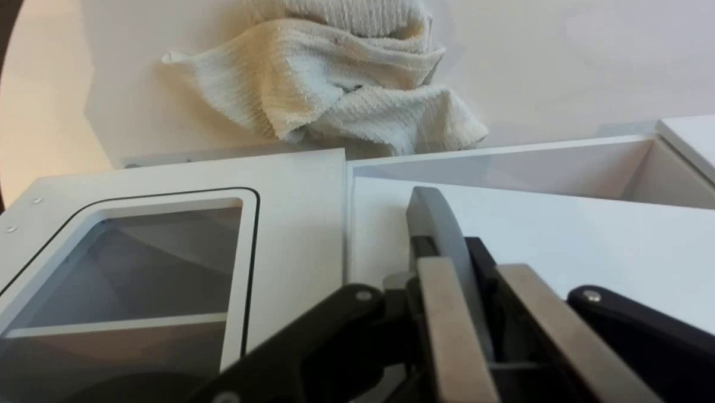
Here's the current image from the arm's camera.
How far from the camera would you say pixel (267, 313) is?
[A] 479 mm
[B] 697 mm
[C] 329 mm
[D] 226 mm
D
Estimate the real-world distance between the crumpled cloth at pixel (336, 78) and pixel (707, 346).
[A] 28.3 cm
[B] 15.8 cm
A
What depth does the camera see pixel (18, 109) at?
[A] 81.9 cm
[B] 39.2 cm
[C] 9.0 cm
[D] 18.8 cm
B
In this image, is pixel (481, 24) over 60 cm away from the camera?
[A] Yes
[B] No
B
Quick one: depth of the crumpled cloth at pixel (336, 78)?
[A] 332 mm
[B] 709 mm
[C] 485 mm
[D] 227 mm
A
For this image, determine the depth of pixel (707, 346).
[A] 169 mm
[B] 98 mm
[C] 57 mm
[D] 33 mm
B
